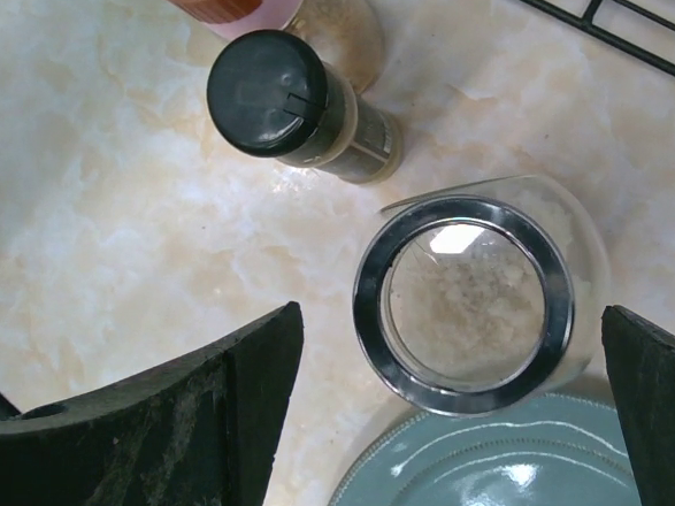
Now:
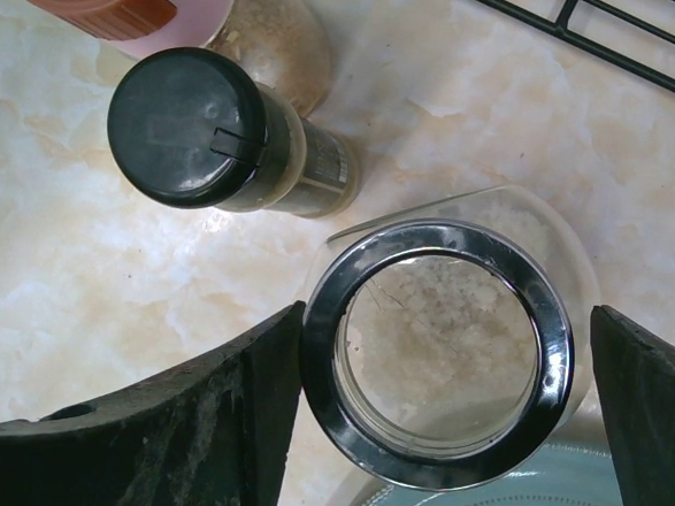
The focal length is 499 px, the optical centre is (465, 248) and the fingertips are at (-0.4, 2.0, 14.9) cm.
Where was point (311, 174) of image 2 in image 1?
[360, 140]
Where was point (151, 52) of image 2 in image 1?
[241, 33]
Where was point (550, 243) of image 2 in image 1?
[572, 230]
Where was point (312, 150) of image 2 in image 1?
[362, 120]
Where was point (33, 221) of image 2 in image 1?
[130, 177]
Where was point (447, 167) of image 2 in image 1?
[479, 144]
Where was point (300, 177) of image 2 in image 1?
[351, 141]
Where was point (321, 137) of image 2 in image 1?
[371, 111]
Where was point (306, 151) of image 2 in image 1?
[357, 120]
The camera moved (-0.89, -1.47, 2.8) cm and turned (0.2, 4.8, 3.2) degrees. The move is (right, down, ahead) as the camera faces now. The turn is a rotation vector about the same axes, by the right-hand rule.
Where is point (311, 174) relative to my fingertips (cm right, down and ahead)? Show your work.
Same point in image 1: (360, 140)
Lens distortion: small
With the camera's turn undone = (360, 140) rotated by (-0.2, -4.8, -3.2) degrees = (310, 147)
Disparity in y = 147 - 174 = -27 px
Pixels from centre = 147 - 248 = -101 px
Depth = (focal length * move down - pixels from centre * move ahead) / disparity = (499 * (-1.47) - (-101) * 2.8) / (-27) = (-733.53 - (-282.8)) / (-27) = -450.73 / (-27) = 16.7 cm
Right of the camera = (x - centre x) * depth / focal length = (311 - 465) * 16.7 / 499 = -5.2 cm
Down from the camera = (y - centre y) * depth / focal length = (174 - 248) * 16.7 / 499 = -2.5 cm
From the fingertips = (right, down, depth) - fingertips = (-5.2, -2.5, 16.7) - (-0.4, 2.0, 14.9) = (-4.8, -4.5, 1.8) cm
If I closed now, would that point be between the fingertips? no
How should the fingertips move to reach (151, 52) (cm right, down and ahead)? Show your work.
Same point in image 1: (241, 33)
Lens distortion: small
With the camera's turn undone = (241, 33) rotated by (-0.2, -4.8, -3.2) degrees = (177, 40)
Disparity in x = 177 - 151 = 26 px
Pixels from centre = 177 - 465 = -288 px
Depth = (focal length * move right - pixels from centre * move ahead) / disparity = (499 * (-0.89) - (-288) * 2.8) / 26 = (-444.11 - (-806.4)) / 26 = 362.29 / 26 = 13.9 cm
Right of the camera: about -8.9 cm
Down from the camera: about -5.5 cm
From the fingertips = (right, down, depth) - fingertips = (-8.9, -5.5, 13.9) - (-0.4, 2.0, 14.9) = (-8.5, -7.5, -1.0) cm
If I closed now, would that point be between the fingertips? no
